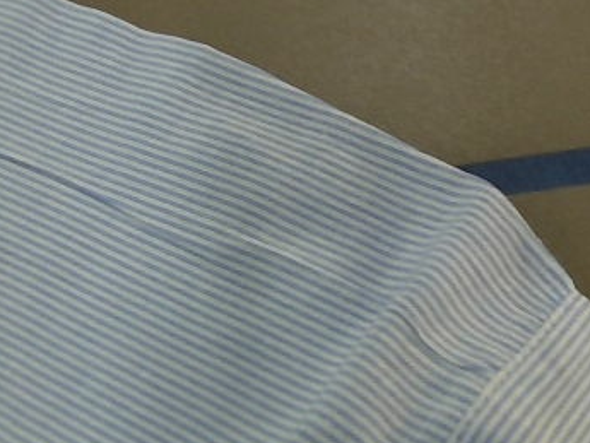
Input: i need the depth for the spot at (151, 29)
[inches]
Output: 9.3 inches
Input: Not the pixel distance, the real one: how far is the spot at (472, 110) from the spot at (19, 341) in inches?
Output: 5.1 inches
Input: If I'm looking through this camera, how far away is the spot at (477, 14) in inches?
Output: 8.6 inches
